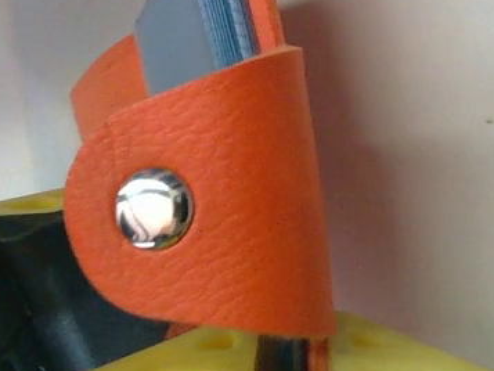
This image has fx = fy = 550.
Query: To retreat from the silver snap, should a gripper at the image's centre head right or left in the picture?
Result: right
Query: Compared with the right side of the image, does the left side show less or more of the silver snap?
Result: more
